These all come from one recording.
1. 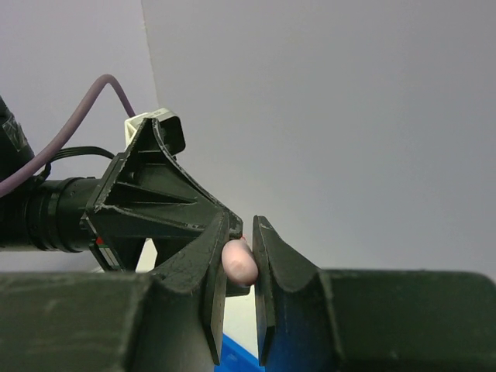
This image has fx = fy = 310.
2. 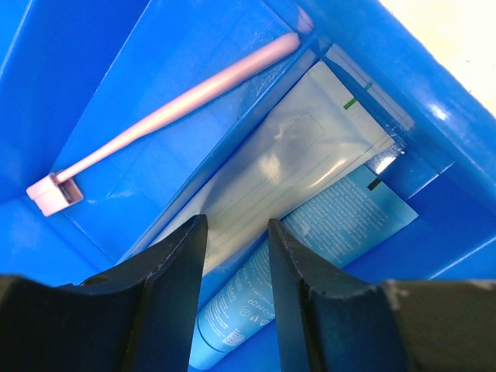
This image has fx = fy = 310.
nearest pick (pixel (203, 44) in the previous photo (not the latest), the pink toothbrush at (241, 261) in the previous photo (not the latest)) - The pink toothbrush at (241, 261) in the previous photo (not the latest)
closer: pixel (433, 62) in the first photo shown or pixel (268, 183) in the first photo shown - Pixel (433, 62) in the first photo shown
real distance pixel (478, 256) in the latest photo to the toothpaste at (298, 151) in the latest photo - 3.2 inches
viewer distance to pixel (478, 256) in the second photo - 4.5 inches
